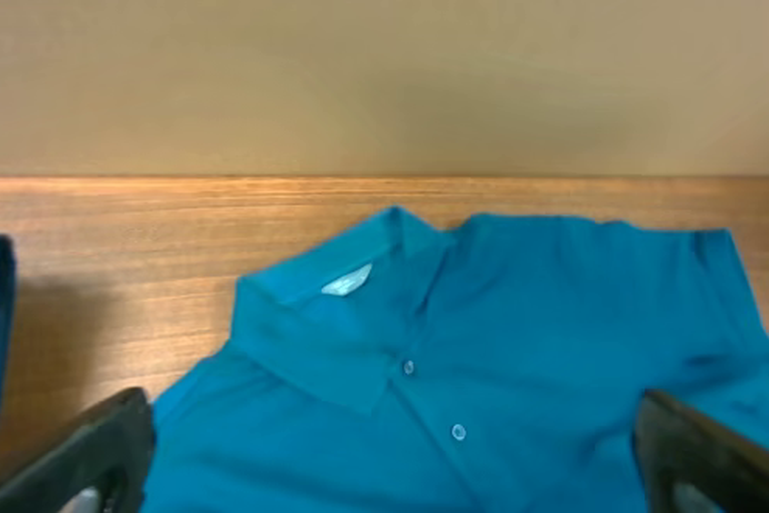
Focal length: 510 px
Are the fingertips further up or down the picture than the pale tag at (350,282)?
down
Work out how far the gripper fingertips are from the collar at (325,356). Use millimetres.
304
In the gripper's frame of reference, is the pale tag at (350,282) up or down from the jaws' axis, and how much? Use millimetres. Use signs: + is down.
150
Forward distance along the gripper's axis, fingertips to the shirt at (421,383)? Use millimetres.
232
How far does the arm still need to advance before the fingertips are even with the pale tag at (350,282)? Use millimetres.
291
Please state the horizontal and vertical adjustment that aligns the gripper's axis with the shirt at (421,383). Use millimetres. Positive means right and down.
[20, 206]
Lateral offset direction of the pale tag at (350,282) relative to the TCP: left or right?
left
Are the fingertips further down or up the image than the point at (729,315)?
down
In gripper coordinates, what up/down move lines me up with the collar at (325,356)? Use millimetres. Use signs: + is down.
183
